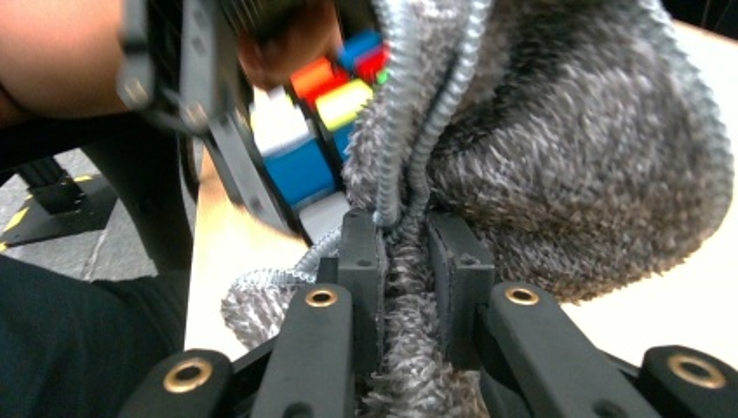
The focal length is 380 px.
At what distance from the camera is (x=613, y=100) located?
0.250 ft

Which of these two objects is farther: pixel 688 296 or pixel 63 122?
pixel 63 122

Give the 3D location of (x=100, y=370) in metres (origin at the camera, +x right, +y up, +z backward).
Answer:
(-0.158, -0.094, -0.221)

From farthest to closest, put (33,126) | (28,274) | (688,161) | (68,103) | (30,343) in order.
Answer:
(33,126) → (68,103) → (28,274) → (30,343) → (688,161)

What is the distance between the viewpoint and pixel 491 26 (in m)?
0.076

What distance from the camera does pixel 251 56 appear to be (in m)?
0.155

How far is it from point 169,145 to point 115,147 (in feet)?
0.166

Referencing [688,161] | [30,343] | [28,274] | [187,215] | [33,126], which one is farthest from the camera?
[187,215]

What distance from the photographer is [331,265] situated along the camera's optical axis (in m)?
0.086

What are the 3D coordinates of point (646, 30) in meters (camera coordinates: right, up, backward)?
(0.053, 0.034, -0.071)

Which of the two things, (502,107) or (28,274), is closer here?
(502,107)

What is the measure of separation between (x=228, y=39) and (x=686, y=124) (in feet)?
0.410

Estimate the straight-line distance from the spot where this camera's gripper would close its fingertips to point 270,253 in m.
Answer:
0.164

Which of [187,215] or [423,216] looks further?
[187,215]

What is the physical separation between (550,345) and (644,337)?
0.612ft

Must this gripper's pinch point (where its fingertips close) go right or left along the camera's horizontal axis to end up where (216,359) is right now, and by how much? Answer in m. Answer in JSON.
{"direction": "left", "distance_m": 0.033}

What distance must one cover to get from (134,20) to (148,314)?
9.23 inches

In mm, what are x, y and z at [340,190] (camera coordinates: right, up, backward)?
(-9, 6, -120)

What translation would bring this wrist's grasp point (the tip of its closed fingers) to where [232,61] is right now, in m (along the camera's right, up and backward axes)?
(-0.053, 0.057, -0.011)

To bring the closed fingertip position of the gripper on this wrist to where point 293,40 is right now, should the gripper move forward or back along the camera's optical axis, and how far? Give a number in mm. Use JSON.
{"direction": "forward", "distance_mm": 46}

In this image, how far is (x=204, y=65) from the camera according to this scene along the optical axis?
0.111 m

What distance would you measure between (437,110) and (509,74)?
0.020 metres

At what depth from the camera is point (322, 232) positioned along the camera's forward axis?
0.333 feet

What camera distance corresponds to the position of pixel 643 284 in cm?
21.7

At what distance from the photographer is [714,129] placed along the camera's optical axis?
7.0 cm

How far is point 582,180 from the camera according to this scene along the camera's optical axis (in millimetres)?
82

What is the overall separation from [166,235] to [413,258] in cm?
46.0
